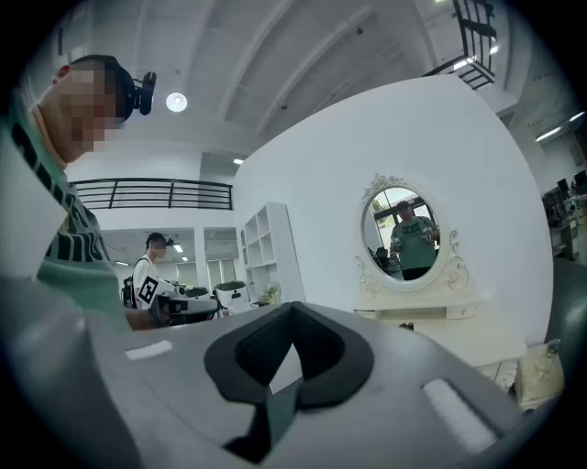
Distance of point x=227, y=139 from the lens?
A: 2.8 metres
B: 4.0 metres
B
Distance of point x=346, y=119 from the lens?
A: 1.8 metres
B: 0.9 metres
B
Distance of point x=205, y=261 from the lens?
A: 5.2 metres
B: 10.4 metres
C: 2.6 metres
D: 21.0 metres
C
Distance of point x=190, y=145 from the lens?
A: 1.7 metres
B: 3.2 metres
B
Distance of point x=259, y=242 from the lens?
A: 1.6 metres
B: 3.4 metres
A
Distance of point x=189, y=158 from the lens?
A: 10.0 metres
B: 3.1 metres
C: 5.6 metres
B
What's the range from the camera to point x=333, y=201?
A: 1.1 metres
B: 0.6 metres
C: 0.3 metres
A
